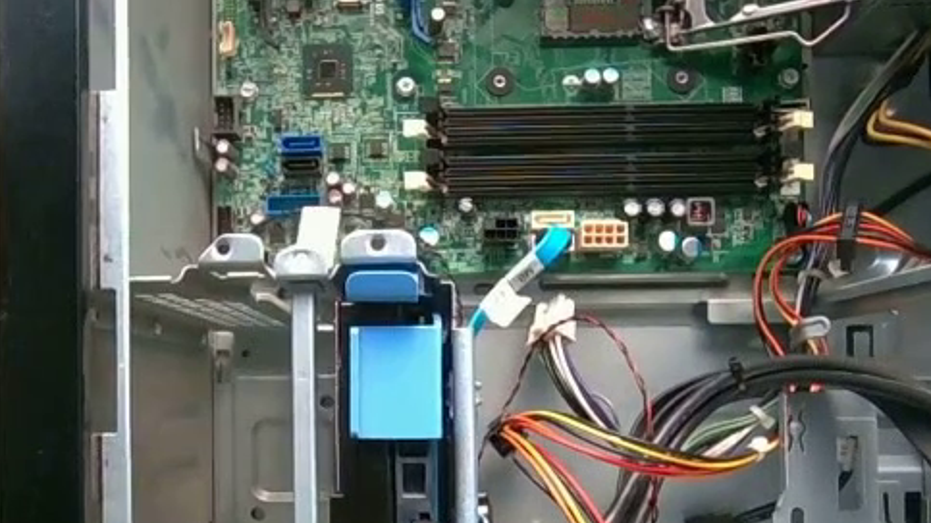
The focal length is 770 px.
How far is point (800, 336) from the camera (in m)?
0.284
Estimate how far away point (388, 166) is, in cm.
31.8
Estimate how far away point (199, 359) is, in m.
0.313
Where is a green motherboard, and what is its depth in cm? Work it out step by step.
Position in the image: (450, 10)
Opposite edges: (216, 88), (798, 88)
Size in the image = 798 - 216 = 582 px
Physical size ~ 24.1 cm
Depth = focal length * physical size / size in the image = 770 * 24.1 / 582 = 31.9 cm
